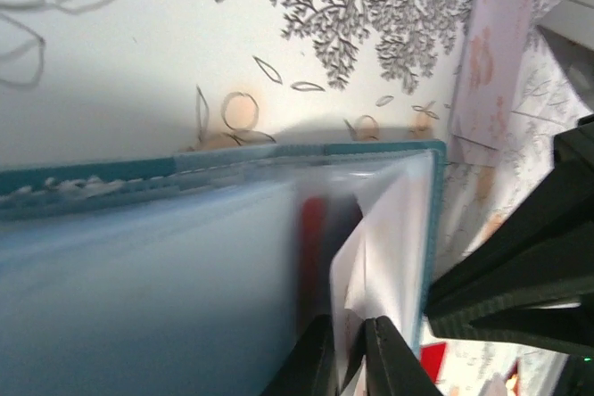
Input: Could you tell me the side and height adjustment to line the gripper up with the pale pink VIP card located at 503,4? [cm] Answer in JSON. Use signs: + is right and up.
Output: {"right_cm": 6.2, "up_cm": 7.7}
